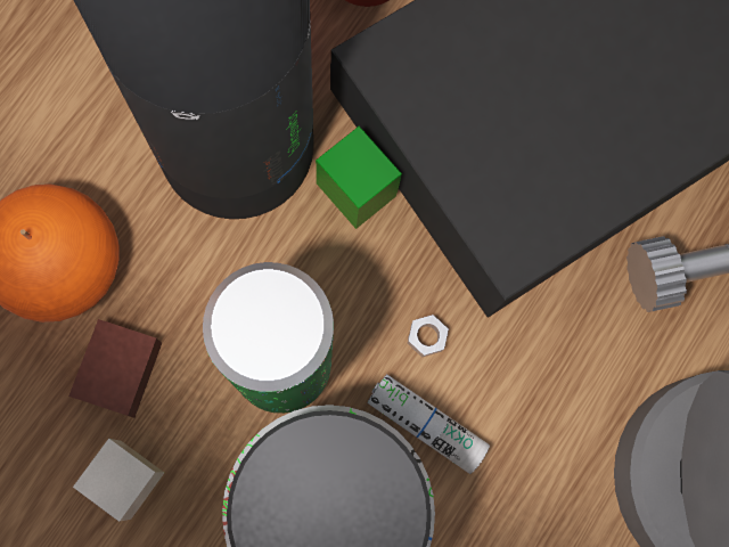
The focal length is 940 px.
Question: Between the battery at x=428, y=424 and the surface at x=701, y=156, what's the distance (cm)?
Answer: 19.5cm

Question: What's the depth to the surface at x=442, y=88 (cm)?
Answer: 48.9cm

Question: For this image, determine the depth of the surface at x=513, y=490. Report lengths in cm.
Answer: 49.9cm

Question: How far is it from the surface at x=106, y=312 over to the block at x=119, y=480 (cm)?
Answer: 9.5cm

